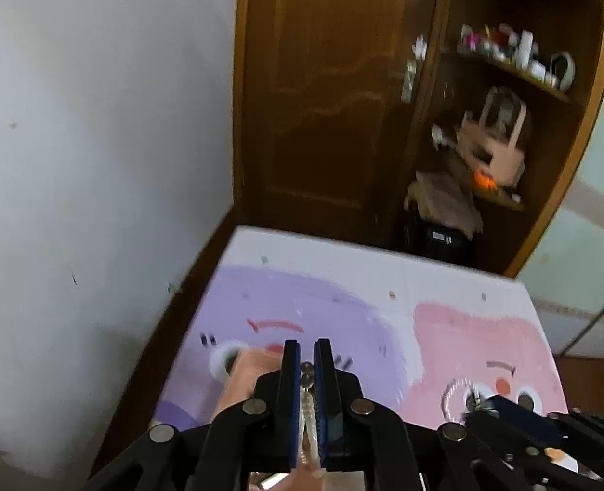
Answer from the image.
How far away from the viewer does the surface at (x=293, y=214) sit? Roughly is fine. From where the picture was taken, the surface at (x=293, y=214) is about 173 centimetres away.
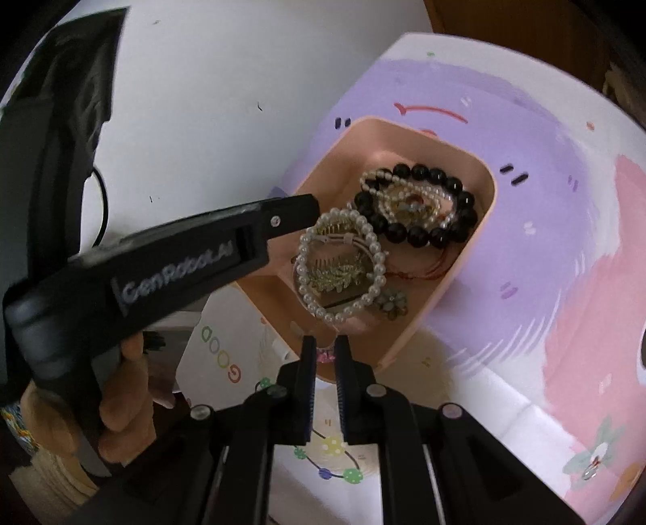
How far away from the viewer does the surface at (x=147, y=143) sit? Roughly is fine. From where the picture was taken, the surface at (x=147, y=143) is about 40 centimetres away.
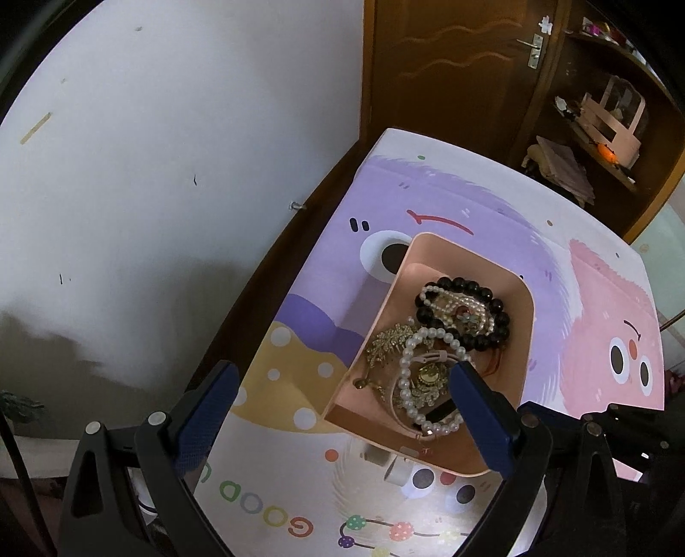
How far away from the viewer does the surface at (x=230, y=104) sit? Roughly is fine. From where the picture was taken, the surface at (x=230, y=104) is about 49 centimetres away.
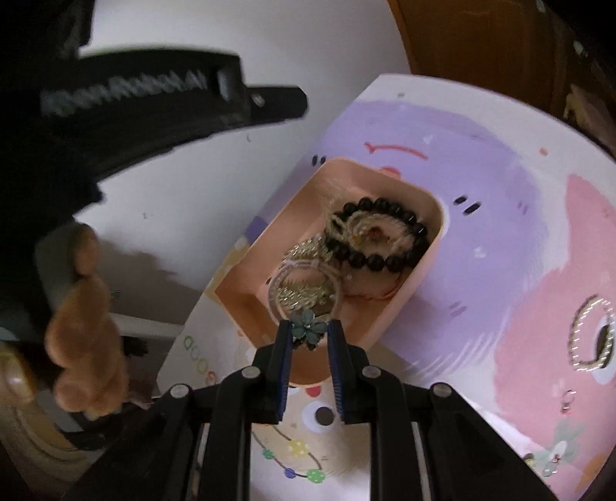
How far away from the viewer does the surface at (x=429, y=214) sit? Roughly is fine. From where the picture was taken, the surface at (x=429, y=214) is about 17 centimetres away.
